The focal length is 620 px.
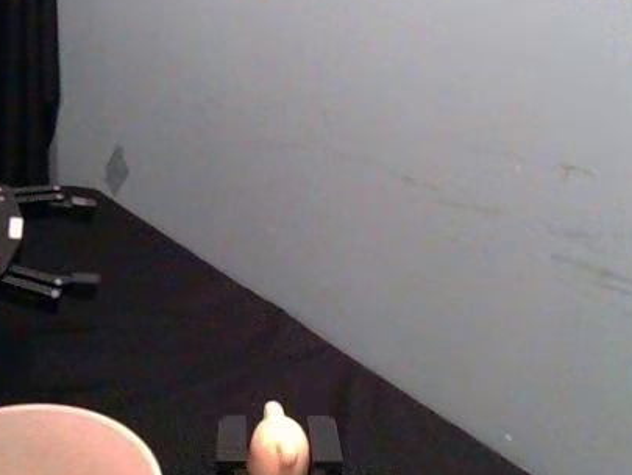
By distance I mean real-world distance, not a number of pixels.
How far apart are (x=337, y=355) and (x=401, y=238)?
126 mm

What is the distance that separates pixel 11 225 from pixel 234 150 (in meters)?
0.311

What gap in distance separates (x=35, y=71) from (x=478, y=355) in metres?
0.799

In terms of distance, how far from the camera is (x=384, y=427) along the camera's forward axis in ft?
1.575

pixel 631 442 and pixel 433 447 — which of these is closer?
pixel 631 442

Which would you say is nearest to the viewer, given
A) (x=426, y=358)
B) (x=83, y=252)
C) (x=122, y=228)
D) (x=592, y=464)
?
(x=592, y=464)

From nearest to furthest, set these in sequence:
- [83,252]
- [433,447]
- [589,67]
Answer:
[589,67], [433,447], [83,252]

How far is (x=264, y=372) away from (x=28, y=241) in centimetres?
36.1

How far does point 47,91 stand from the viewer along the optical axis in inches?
37.30

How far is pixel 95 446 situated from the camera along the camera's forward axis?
32.4cm

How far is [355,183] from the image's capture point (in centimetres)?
55.2

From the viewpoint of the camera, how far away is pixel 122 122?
83.1cm

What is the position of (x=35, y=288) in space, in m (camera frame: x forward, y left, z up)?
(0.368, 0.176, -0.032)

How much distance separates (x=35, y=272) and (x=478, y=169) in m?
0.320

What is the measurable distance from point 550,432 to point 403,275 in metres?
0.160

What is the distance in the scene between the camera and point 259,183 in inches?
25.35

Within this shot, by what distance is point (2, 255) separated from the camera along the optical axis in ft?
1.215

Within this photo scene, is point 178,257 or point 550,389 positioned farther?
point 178,257

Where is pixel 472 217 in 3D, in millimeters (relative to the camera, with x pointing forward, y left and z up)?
(476, -116, 15)

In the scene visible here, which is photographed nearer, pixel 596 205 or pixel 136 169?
pixel 596 205

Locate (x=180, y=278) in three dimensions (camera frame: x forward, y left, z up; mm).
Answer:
(667, 150, -46)

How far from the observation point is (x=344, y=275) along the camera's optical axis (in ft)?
1.891

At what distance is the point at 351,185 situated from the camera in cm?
55.5
